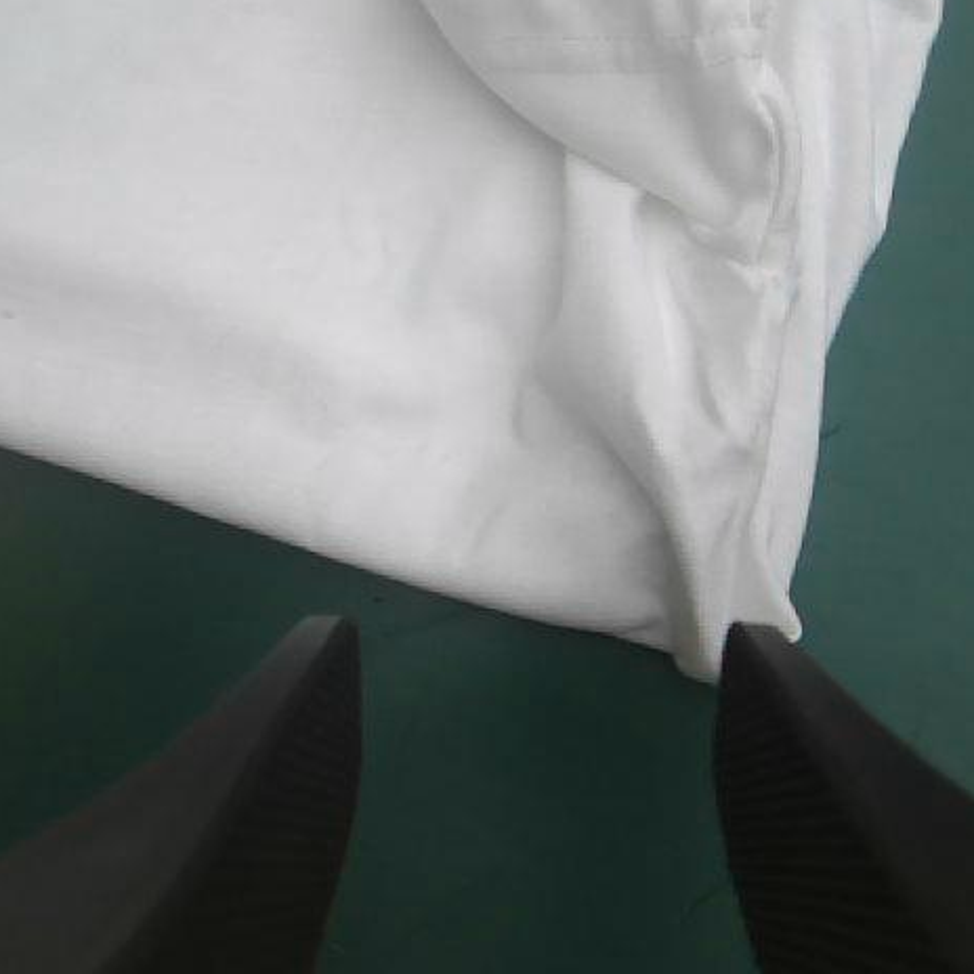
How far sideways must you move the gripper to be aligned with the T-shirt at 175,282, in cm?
8.4 centimeters left
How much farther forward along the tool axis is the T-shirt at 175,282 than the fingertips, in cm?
13.5 centimeters
